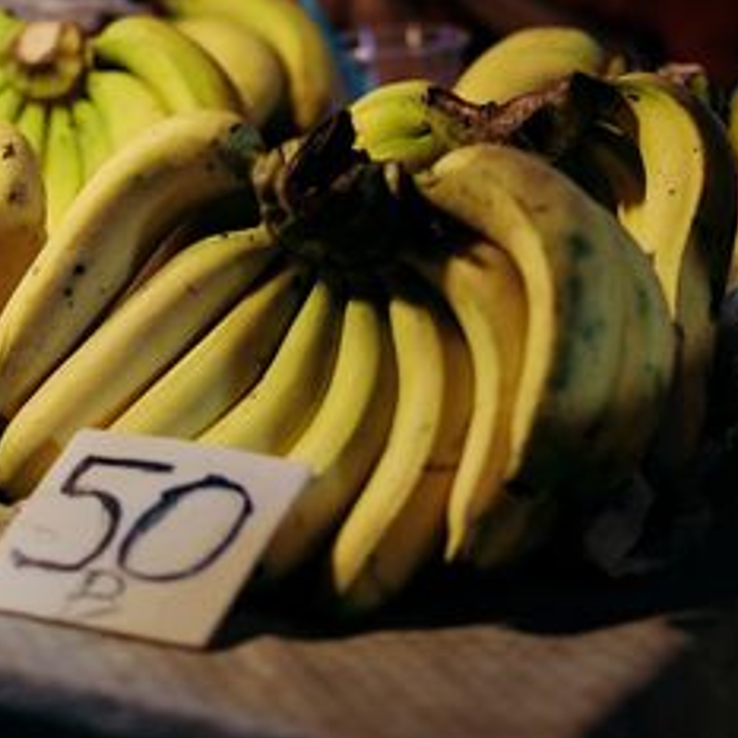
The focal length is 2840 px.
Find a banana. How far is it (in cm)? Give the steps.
Location: (552, 308)
Opposite edges: (521, 150), (568, 483)
Size in pixels = sqrt((568 - 521)^2 + (483 - 150)^2) = 336 px
Actual size ≈ 12.9 cm
Distance = focal length * actual size / size in pixels = 2840 * 12.9 / 336 = 109.0 cm
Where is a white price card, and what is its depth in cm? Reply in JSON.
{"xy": [137, 536], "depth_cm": 112.9}
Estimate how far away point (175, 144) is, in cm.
124.0
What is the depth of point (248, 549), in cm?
110.7
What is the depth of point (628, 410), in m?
1.096
